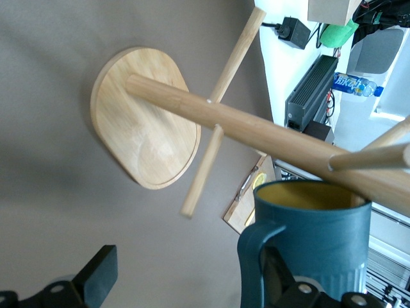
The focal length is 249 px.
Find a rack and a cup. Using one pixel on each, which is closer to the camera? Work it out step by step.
Rack: pixel (144, 128), depth ≈ 31.4 cm
Cup: pixel (320, 244), depth ≈ 14.5 cm
Compare the depths: 14.5 < 31.4
Closer to the camera: cup
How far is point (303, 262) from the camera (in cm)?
14.9
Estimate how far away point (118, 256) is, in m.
0.386
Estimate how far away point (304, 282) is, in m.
0.108
